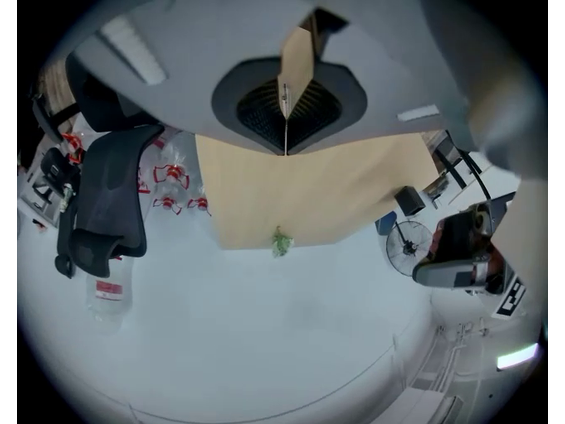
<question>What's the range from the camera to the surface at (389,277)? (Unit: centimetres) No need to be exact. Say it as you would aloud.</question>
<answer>one hundred twenty-nine centimetres</answer>
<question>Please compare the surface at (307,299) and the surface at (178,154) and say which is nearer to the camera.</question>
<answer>the surface at (178,154)</answer>
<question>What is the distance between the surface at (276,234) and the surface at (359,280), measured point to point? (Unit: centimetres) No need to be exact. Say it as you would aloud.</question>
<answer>one hundred seven centimetres</answer>
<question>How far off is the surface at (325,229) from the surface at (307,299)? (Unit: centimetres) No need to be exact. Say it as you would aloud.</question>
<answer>fifty-seven centimetres</answer>
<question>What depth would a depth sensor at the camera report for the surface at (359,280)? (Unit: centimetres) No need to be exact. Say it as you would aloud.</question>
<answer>one hundred eleven centimetres</answer>
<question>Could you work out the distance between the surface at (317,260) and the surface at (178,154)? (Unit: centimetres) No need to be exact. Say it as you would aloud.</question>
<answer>one hundred twenty-three centimetres</answer>
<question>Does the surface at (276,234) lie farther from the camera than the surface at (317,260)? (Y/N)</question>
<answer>N</answer>
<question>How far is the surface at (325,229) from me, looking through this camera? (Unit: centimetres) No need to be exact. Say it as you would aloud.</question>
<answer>seventy-nine centimetres</answer>
